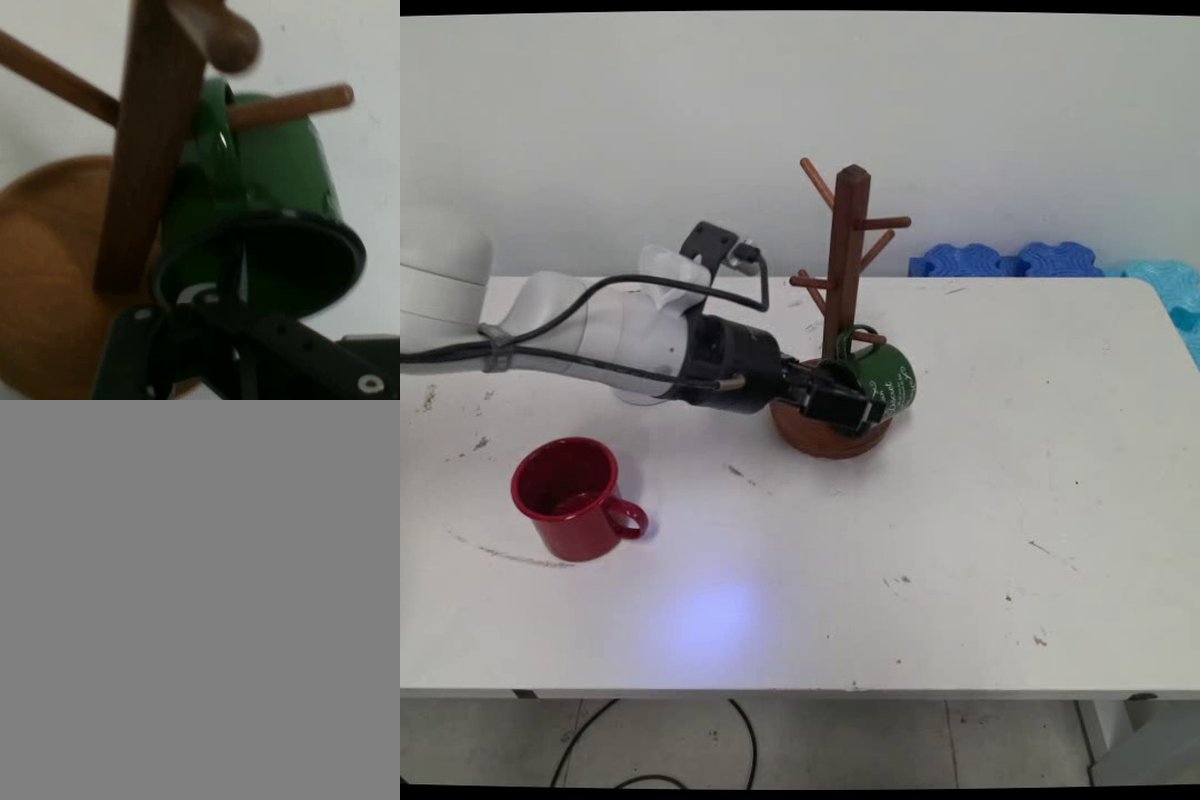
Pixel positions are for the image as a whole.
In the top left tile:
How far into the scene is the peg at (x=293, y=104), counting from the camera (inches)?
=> 7.2 in
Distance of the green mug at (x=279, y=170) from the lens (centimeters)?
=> 19.5 cm
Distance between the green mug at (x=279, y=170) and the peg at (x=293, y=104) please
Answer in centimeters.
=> 2.6 cm
